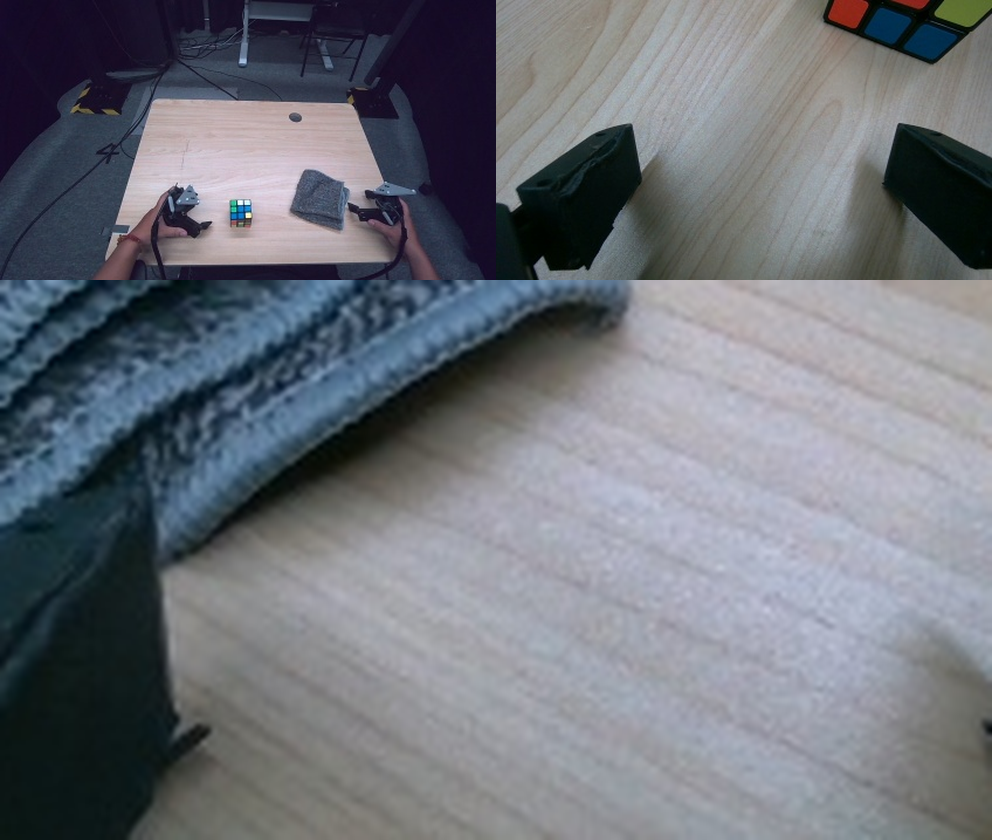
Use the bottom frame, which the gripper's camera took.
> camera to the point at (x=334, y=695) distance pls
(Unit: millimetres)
106 millimetres
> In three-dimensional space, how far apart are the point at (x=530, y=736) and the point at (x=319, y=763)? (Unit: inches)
0.7 inches
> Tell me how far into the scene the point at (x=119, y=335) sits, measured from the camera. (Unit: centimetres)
10.9 centimetres
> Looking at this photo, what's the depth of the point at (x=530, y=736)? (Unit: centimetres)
10.5 centimetres
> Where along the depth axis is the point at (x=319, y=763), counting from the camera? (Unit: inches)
4.1 inches
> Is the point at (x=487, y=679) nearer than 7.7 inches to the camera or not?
Yep
